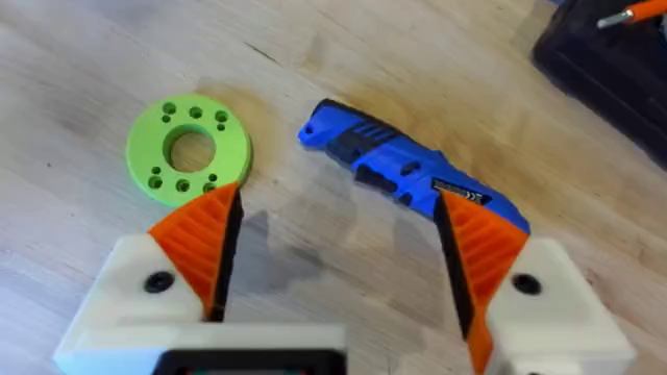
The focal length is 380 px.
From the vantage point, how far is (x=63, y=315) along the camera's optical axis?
0.880 feet

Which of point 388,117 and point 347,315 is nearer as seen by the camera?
point 347,315

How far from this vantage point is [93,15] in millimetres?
312

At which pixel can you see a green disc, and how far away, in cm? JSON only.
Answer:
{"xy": [190, 148], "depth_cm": 30.4}

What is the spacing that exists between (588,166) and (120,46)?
442mm

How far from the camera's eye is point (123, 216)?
28.8 cm

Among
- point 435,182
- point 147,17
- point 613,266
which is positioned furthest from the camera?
point 613,266

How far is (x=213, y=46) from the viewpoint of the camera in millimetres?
327

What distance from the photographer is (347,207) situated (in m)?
0.32

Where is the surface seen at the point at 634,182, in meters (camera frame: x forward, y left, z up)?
(0.384, -0.299, -0.001)

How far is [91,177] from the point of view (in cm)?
28.8

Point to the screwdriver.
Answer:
[632, 14]

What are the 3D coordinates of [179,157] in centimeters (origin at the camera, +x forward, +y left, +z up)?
(30.2, 12.5, 1.9)

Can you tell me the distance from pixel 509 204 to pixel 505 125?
99 millimetres

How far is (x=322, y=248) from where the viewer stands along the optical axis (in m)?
0.31

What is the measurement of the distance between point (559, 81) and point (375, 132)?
0.23 meters

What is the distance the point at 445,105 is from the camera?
14.15 inches

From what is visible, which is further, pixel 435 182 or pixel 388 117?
pixel 388 117

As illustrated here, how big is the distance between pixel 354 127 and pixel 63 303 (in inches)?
9.67
